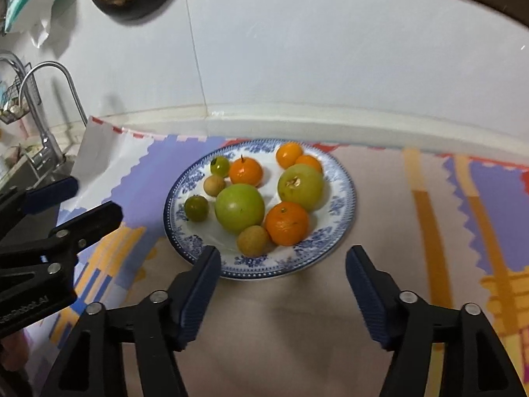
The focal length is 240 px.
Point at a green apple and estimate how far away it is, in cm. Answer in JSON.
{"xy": [240, 209], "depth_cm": 21.6}
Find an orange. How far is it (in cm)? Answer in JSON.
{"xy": [287, 223], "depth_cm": 21.0}
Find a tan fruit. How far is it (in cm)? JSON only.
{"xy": [252, 241], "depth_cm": 20.5}
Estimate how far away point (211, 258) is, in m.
0.10
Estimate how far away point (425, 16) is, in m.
0.21
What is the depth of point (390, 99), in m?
0.30
